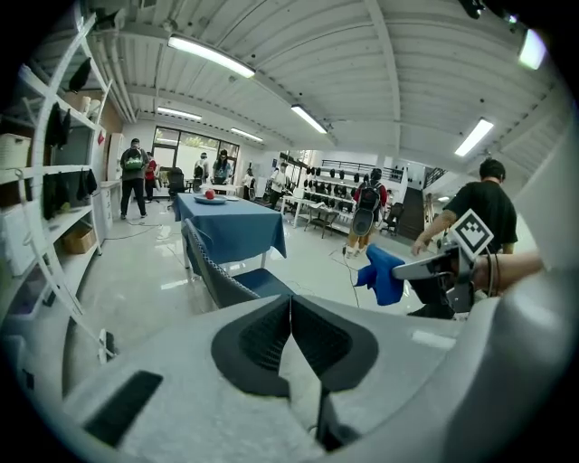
In terms of depth, which comes first from the camera: the spot at pixel (238,239) or the spot at pixel (305,113)?
the spot at pixel (238,239)

Tell me the distance from the camera to the spot at pixel (263,183).
559 cm

Can you tell how far the spot at pixel (332,114) is from the camera?
259 cm

Farther one, the spot at pixel (192,120) or the spot at pixel (236,308)?
the spot at pixel (192,120)

So how far is the spot at pixel (263,183) from the spot at pixel (192,120)?
365 cm

Next, the distance between the spot at pixel (321,178) and the spot at pixel (305,113).
224 cm

What is the distance between the camera and the spot at pixel (321,178)?
423 cm

